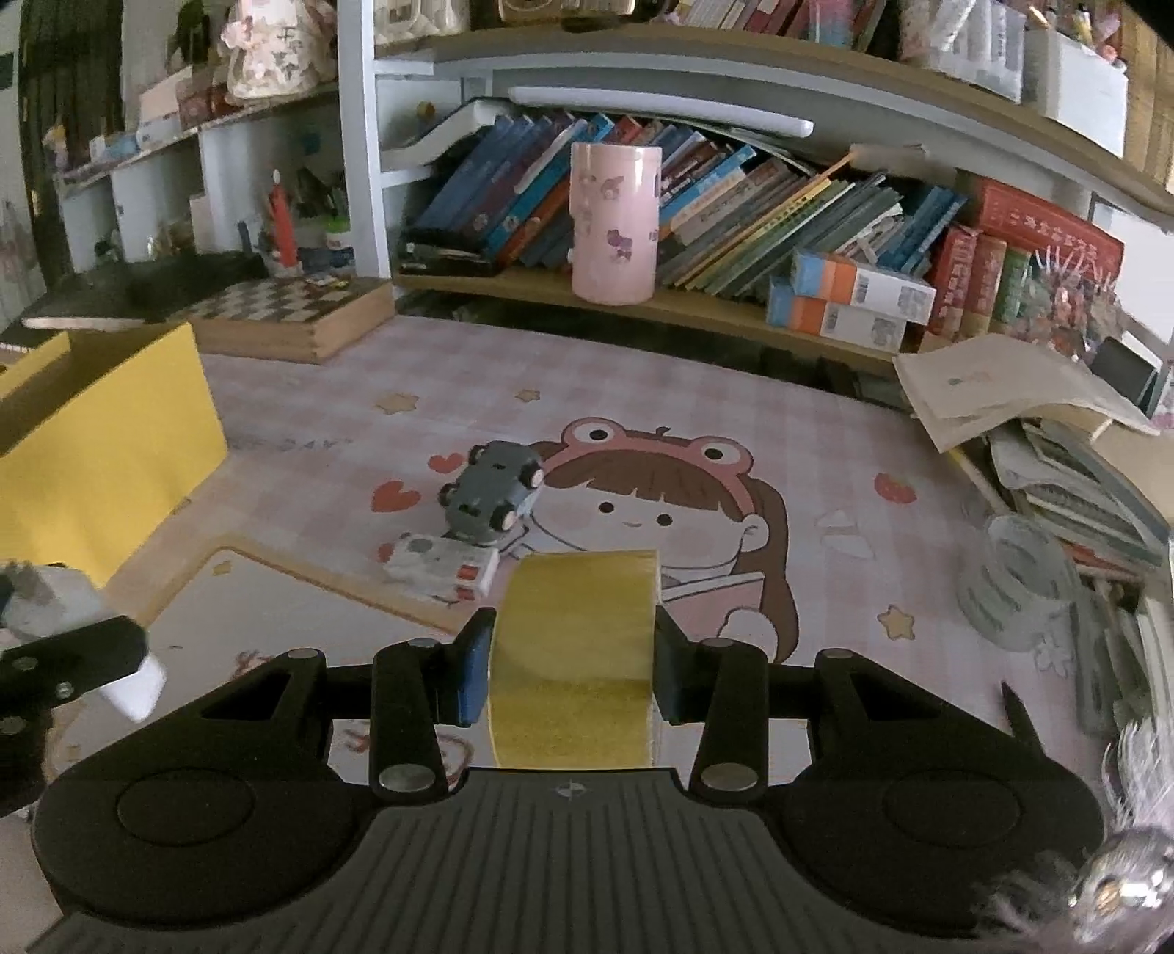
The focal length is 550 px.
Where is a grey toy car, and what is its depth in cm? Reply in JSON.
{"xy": [495, 492], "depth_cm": 28.4}
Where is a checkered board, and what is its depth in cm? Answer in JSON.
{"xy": [271, 299], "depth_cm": 54.2}
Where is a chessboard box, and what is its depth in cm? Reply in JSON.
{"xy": [221, 329], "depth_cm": 51.1}
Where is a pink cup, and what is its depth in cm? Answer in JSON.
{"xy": [613, 180], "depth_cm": 44.1}
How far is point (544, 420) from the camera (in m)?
0.42
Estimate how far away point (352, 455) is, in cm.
37.7
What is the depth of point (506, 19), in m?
0.38
